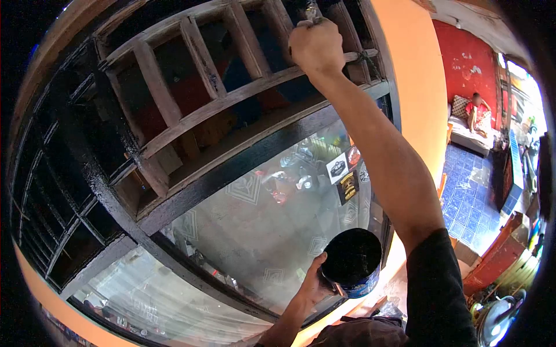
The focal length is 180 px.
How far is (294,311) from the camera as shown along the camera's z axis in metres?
0.33

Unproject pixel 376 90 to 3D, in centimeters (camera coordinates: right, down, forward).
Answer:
(23.2, -20.4, 33.8)

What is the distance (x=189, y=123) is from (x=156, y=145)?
0.187 ft

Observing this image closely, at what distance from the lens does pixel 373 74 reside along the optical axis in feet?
1.05

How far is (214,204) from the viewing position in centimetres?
37.7

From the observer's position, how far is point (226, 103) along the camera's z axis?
8.99 inches

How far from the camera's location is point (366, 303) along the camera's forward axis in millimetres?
1210

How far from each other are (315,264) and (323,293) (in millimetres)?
91

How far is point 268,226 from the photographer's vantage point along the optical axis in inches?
18.22

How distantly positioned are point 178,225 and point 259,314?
1.370 ft

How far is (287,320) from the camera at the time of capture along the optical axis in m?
0.32

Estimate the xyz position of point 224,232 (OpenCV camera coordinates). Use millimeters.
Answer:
(-131, 137, 410)

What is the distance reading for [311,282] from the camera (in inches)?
14.07

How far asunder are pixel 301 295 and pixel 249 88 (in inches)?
17.07

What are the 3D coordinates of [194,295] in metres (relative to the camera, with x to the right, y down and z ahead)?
(-0.275, 0.391, 0.440)

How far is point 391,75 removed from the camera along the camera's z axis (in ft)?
1.11
